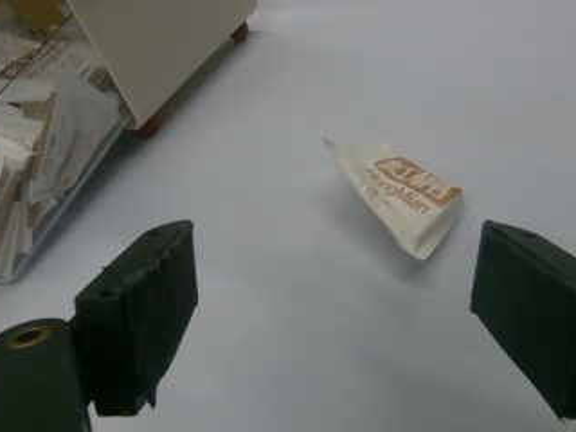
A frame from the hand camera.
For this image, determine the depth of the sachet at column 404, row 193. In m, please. 0.169 m
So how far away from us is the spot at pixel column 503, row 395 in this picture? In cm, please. 12.6 cm
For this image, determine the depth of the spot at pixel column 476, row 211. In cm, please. 17.2 cm
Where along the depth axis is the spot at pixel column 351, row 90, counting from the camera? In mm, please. 246 mm
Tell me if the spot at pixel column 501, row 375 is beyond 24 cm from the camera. No
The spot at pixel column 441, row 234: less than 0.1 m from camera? No
